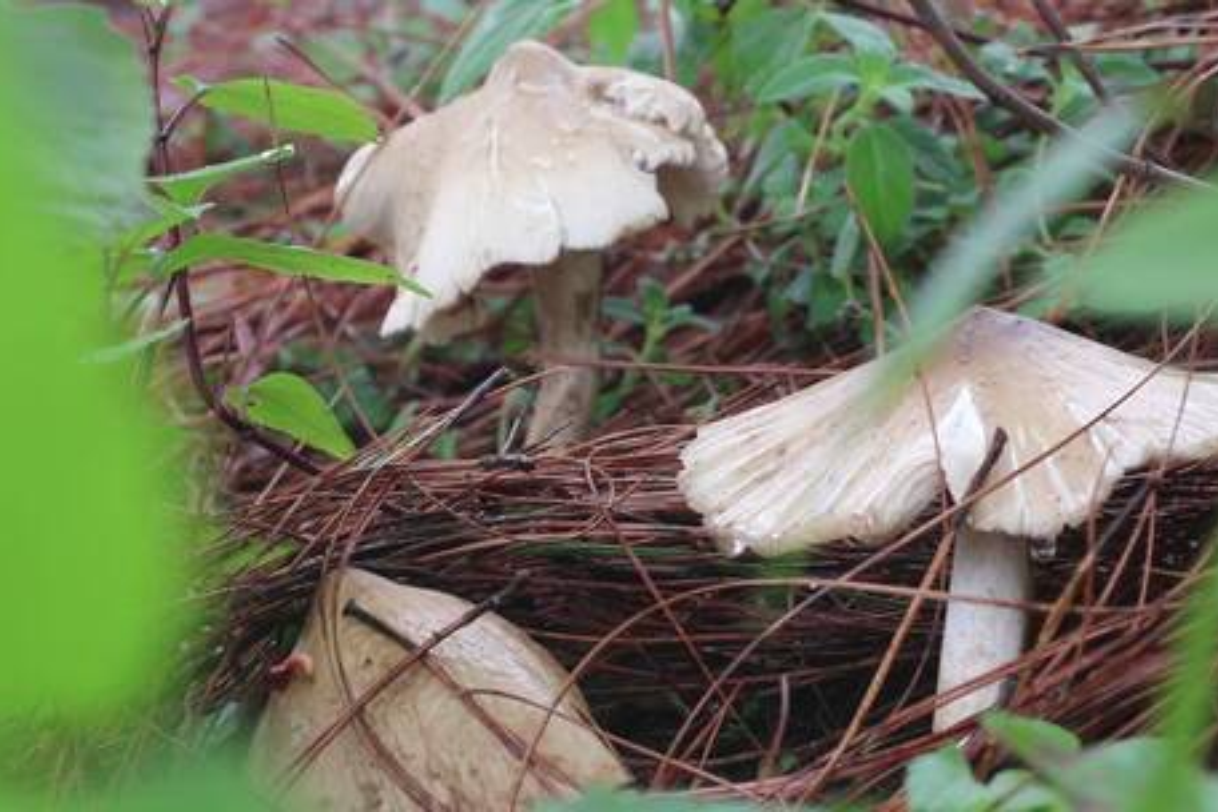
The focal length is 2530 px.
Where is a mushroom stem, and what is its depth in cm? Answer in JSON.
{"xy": [981, 621], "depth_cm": 34.0}
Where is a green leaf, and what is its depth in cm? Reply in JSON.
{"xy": [284, 263], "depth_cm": 31.6}
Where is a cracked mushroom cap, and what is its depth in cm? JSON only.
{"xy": [952, 431], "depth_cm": 32.0}
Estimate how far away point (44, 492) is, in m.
0.152
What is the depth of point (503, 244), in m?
0.431
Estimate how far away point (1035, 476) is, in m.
0.314
